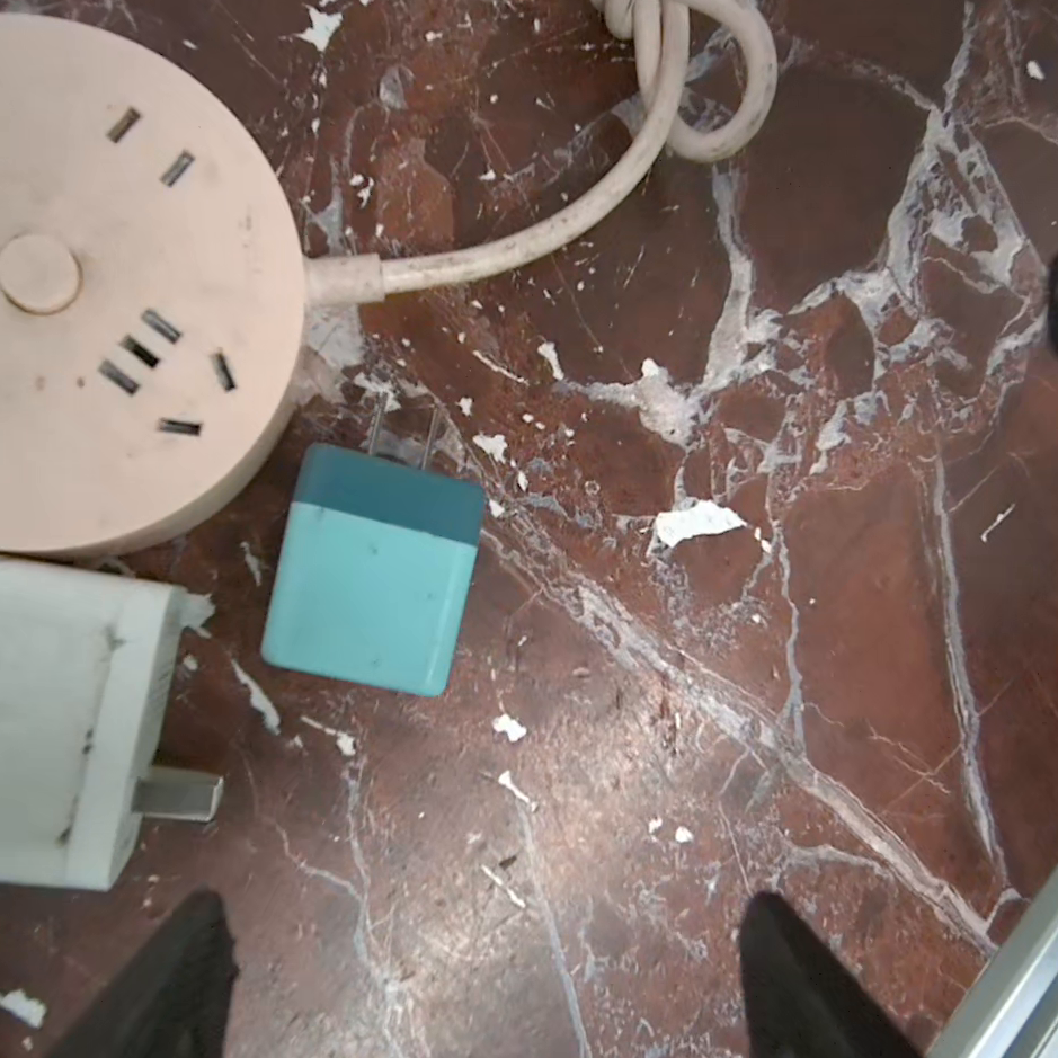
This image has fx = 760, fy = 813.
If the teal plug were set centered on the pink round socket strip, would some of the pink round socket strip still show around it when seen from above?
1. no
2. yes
2.
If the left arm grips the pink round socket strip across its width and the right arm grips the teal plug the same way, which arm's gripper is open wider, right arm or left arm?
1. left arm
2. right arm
1.
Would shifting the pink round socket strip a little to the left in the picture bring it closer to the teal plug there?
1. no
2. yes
1.
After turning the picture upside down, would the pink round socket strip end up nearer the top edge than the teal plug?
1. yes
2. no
2.
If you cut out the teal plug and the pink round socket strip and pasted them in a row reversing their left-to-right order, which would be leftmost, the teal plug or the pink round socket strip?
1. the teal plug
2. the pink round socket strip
1.
